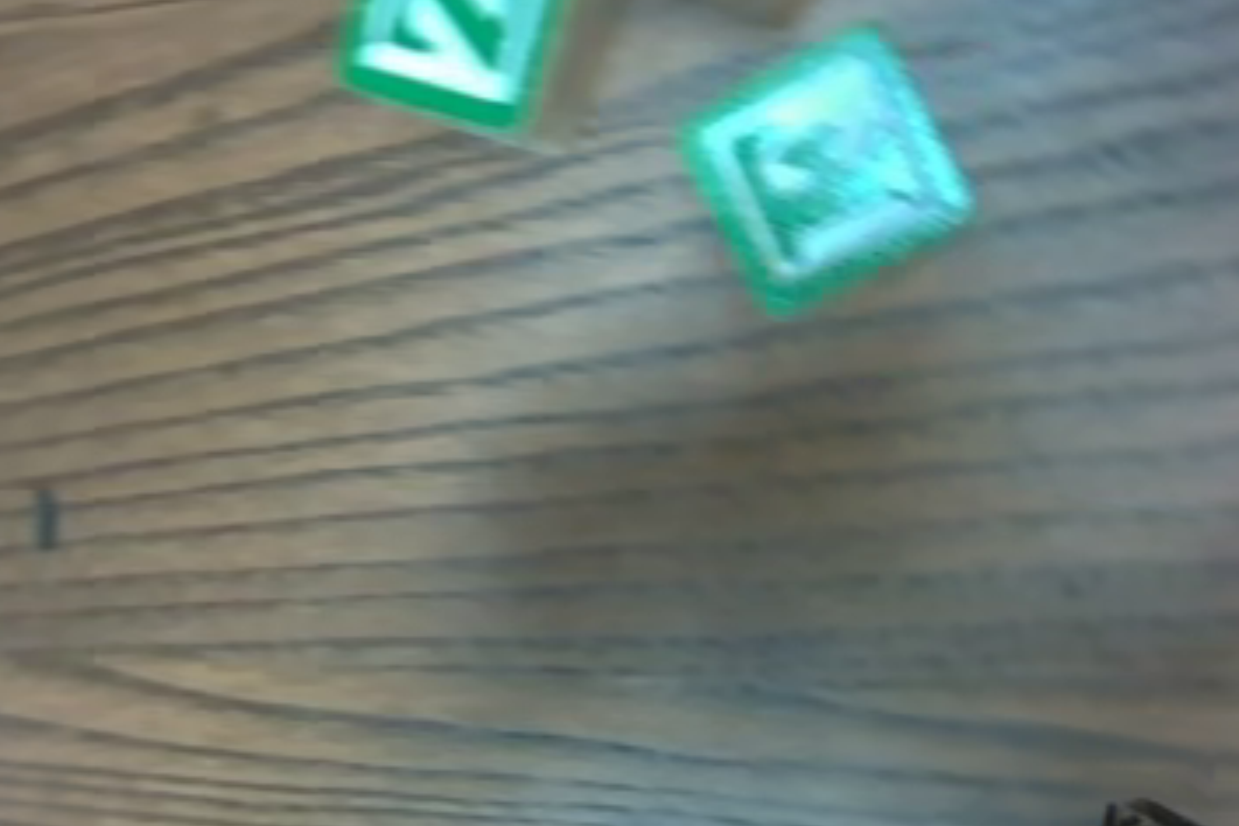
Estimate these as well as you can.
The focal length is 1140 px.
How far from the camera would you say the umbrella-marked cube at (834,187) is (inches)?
5.6
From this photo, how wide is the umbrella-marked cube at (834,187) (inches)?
1.1
